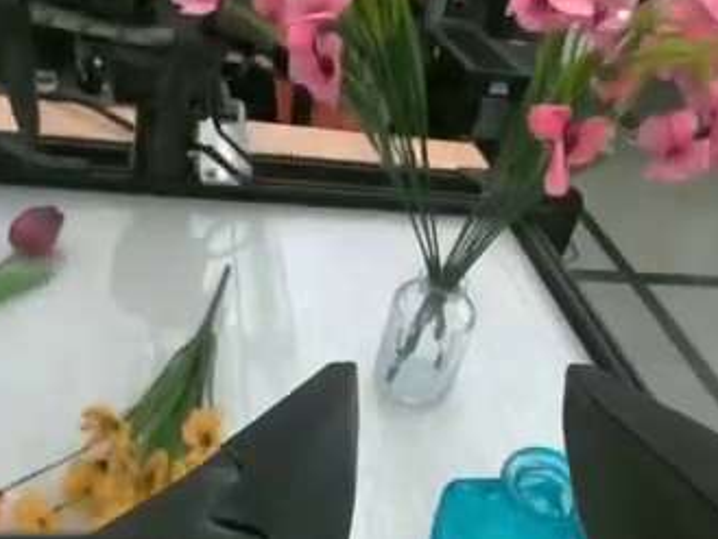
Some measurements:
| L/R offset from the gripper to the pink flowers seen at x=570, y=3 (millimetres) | right by 51 |
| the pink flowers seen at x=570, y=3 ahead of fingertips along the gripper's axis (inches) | 6.9 |
